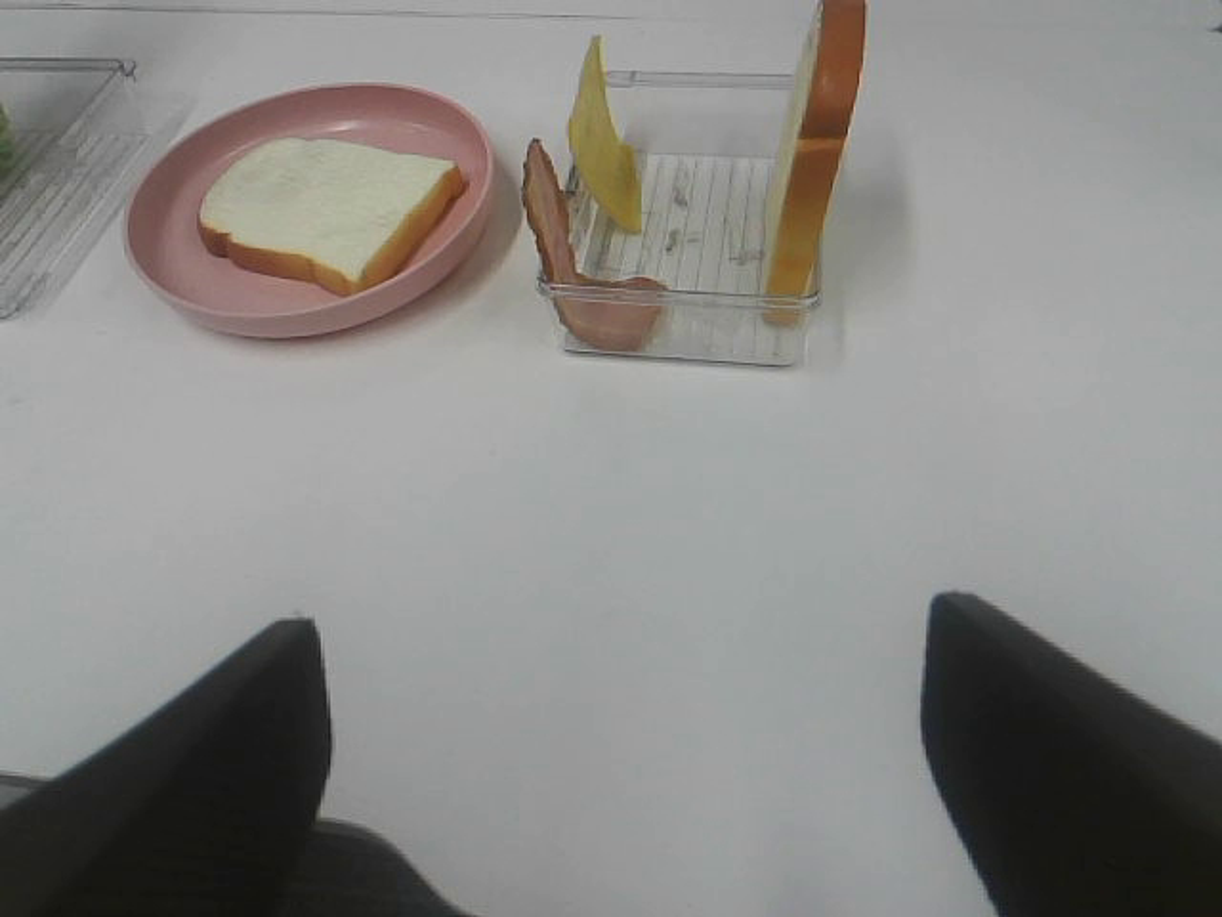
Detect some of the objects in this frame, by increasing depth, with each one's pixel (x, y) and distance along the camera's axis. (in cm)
white bread slice: [827, 75]; 39.8 cm
brown bacon strip: [611, 325]; 46.5 cm
white bread slice: [335, 214]; 52.5 cm
yellow cheese slice: [606, 165]; 53.6 cm
pink plate: [165, 247]; 53.6 cm
clear plastic tray: [705, 144]; 58.4 cm
clear plastic tray: [81, 130]; 60.7 cm

